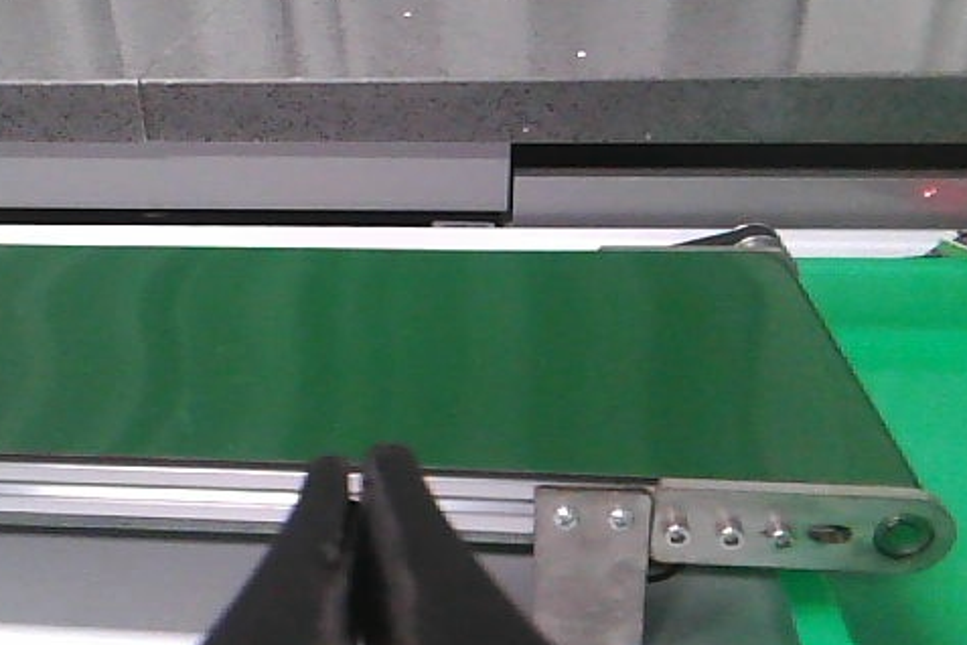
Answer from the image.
How far away is the small metal bracket seen at (x=590, y=530) from the hand's fingertips (centimeters)? Roughly is fine. Answer in JSON.
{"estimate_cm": 19}
